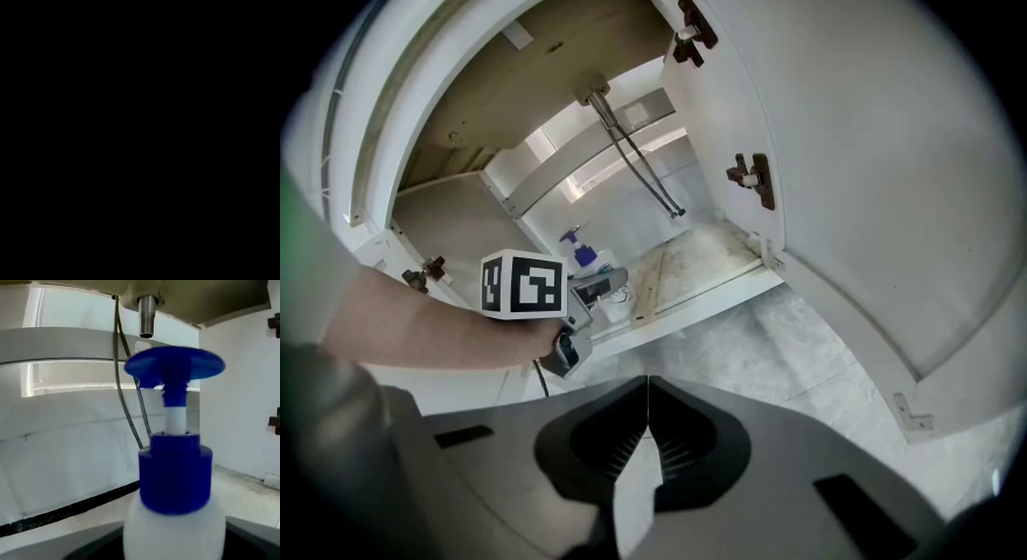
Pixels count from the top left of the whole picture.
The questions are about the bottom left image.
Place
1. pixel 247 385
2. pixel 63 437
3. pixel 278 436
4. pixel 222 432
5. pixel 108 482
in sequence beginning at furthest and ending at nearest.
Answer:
pixel 108 482 → pixel 63 437 → pixel 222 432 → pixel 247 385 → pixel 278 436

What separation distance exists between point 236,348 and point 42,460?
21.26 inches

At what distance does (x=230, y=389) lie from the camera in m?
0.272

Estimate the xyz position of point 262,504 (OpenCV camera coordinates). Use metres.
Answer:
(0.186, 0.128, 0.153)

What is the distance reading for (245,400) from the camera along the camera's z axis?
0.243 metres

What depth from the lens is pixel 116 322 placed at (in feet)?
1.346

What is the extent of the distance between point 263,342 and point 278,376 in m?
0.071

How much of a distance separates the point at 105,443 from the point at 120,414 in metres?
0.104

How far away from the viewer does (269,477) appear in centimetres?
19.3

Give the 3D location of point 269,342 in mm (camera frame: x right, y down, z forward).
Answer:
(215, -151, 189)

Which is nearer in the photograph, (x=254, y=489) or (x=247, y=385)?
(x=254, y=489)

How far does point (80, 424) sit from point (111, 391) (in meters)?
0.134

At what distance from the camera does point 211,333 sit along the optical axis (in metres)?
0.301

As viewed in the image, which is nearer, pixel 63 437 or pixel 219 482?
pixel 219 482

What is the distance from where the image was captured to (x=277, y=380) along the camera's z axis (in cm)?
18.4

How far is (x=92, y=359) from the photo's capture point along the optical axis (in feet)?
1.307

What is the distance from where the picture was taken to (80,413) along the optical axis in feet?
1.412
